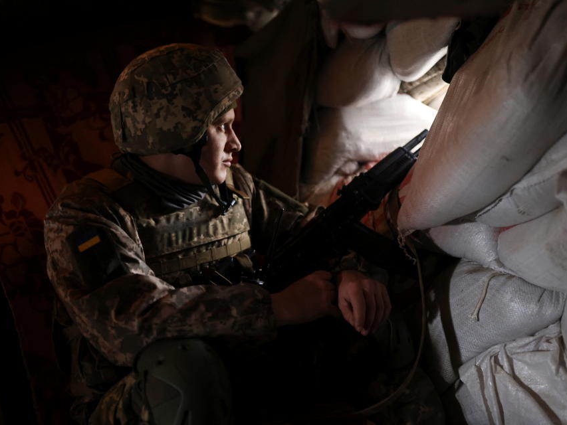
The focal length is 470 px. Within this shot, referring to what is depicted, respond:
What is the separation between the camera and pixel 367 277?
3.16 feet

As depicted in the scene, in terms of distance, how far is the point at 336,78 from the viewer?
1.39 metres

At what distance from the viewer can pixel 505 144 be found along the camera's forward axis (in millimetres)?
676

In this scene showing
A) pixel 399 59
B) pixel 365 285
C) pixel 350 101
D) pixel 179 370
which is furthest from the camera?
pixel 350 101

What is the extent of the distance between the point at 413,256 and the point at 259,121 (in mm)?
755

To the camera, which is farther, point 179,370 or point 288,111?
point 288,111

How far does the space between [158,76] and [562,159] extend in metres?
0.74

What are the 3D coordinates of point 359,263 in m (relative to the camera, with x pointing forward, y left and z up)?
(1.09, -0.18, -0.12)

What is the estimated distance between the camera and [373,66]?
50.6 inches

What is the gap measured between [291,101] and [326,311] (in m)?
0.80

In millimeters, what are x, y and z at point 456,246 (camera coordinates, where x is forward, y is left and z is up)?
(968, -359, -70)

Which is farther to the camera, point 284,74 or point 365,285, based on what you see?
point 284,74

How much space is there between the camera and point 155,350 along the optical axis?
2.62ft

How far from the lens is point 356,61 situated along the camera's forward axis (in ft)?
4.34

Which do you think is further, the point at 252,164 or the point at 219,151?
the point at 252,164

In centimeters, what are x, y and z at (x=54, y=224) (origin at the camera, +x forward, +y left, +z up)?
(92, 44, -2)

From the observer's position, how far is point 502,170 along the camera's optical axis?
71 centimetres

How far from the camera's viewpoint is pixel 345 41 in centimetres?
140

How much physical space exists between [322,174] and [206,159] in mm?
541

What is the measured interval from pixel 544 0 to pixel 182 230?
0.79 m

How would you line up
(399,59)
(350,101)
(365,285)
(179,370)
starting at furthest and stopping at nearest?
(350,101) → (399,59) → (365,285) → (179,370)

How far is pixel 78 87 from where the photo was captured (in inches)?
60.0

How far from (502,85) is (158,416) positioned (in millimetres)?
721
